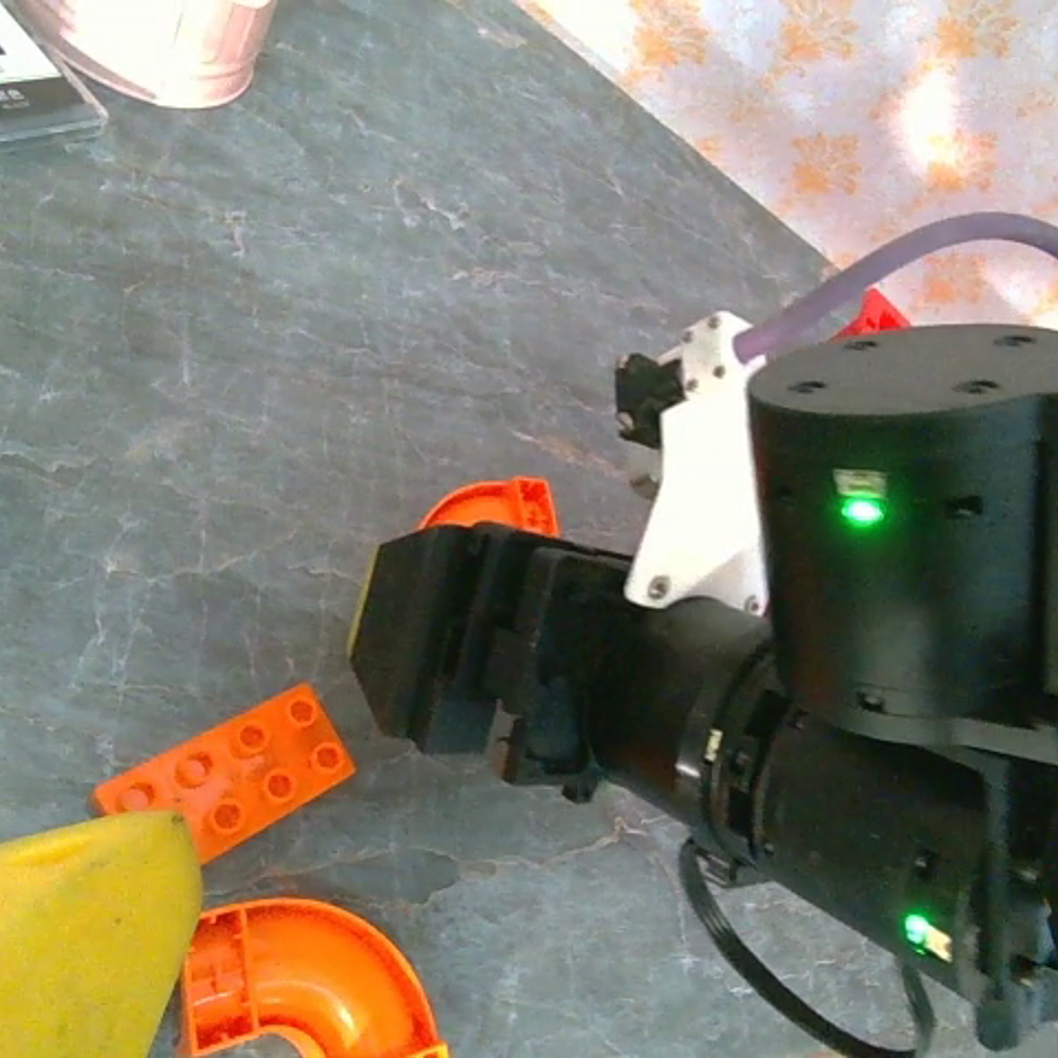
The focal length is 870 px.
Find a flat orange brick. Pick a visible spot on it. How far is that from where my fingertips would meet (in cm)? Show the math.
Where the fingertips would meet: pixel (615, 852), depth ≈ 9.4 cm
Flat orange brick: pixel (230, 772), depth ≈ 24.2 cm
Ahead = object depth − fingertip depth = 24.2 − 9.4 = 14.8 cm
Right of the fingertips ≈ -10.6 cm
Down from the fingertips ≈ 3.3 cm
Straight-line distance = √(ahead² + right² + down²) = √(14.8² + (-10.6)² + 3.3²) = 18.5 cm
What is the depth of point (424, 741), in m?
0.225
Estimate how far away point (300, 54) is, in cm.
40.0
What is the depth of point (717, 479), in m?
0.221
